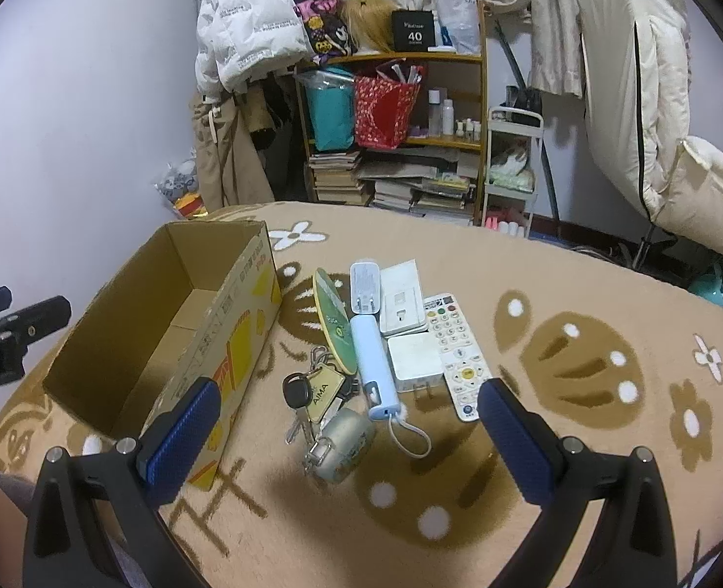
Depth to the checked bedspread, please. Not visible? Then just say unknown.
unknown
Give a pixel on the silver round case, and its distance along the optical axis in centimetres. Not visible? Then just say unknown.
(346,443), 18.4 cm
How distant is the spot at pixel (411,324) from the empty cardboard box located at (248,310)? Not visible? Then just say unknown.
I'd say 15.4 cm.
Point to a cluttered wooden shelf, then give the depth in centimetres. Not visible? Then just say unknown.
(395,129), 88.0 cm
